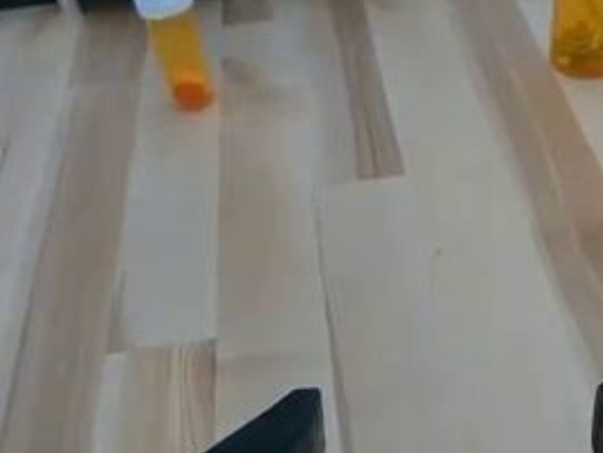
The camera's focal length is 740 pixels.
Estimate depth: point (119, 315). Use a full sentence. Answer: Along the camera's viewing axis, point (119, 315) is 0.308 m out.
Point (556, 180) — depth? Use a full sentence. Answer: Seen from the camera, point (556, 180) lies at a depth of 0.329 m.
Does the gap between the lens and point (488, 73) exceed 0.29 m? True or false? Answer: true
Point (215, 203) or point (42, 10): which one is farther away from the camera? Use a full sentence. Answer: Between point (215, 203) and point (42, 10), the object deeper in the scene is point (42, 10).
How much distance separates the camera from point (1, 178)? Use a full sentence. Answer: The camera depth at point (1, 178) is 0.384 m.
How much is the distance from point (42, 10) to point (215, 203)? Use a full sentence. Answer: A straight line from point (42, 10) to point (215, 203) would be 0.236 m long.
